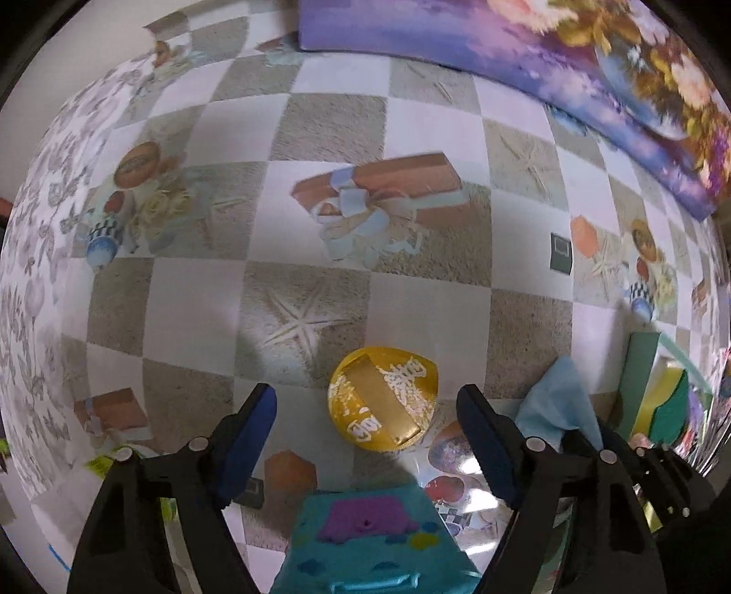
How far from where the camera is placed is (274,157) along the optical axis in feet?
0.458

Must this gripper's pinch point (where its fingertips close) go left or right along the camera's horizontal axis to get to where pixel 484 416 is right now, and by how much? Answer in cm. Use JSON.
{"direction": "right", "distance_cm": 4.2}

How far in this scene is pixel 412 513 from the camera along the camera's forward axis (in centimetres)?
10.3

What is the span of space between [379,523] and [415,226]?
0.145 m

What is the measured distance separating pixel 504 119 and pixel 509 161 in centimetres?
4.2

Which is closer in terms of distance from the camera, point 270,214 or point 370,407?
point 370,407

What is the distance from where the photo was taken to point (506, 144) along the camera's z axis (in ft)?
0.482

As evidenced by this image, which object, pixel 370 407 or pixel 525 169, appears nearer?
pixel 370 407

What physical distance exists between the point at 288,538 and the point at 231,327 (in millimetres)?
136

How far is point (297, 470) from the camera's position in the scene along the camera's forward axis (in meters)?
0.133

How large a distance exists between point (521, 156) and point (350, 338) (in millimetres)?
165

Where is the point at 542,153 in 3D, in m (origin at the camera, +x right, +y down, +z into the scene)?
(0.129, -0.116, 0.148)

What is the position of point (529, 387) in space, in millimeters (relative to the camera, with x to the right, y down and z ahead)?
(97, 43, 141)

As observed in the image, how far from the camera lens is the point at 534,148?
0.486 ft

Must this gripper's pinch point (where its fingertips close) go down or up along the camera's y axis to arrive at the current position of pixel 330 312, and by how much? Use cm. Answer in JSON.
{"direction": "up", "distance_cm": 3.5}

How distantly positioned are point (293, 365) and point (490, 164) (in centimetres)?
16.6

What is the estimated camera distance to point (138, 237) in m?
0.133

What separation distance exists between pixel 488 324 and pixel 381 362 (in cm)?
6.5

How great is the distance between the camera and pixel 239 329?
0.135 m

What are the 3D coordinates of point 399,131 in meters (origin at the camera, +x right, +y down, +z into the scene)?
(0.022, -0.111, 0.144)

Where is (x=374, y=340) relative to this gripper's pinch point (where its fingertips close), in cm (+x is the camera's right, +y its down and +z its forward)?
(0.5, -2.2, 0.8)

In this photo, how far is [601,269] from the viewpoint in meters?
0.147

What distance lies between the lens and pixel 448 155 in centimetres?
14.4

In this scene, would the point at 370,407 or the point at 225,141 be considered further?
the point at 225,141

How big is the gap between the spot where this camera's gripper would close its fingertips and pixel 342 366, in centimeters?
1.8
